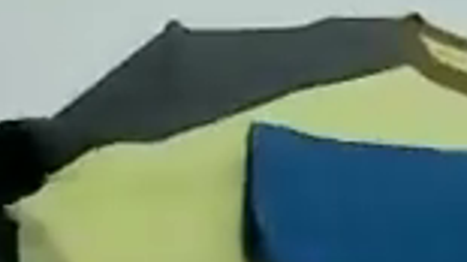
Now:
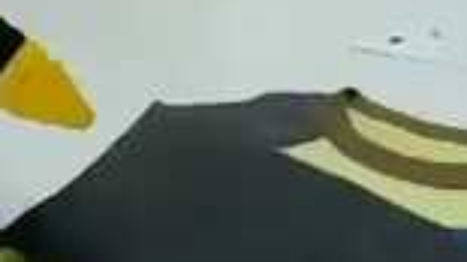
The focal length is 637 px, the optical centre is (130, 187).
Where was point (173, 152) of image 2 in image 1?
[233, 80]
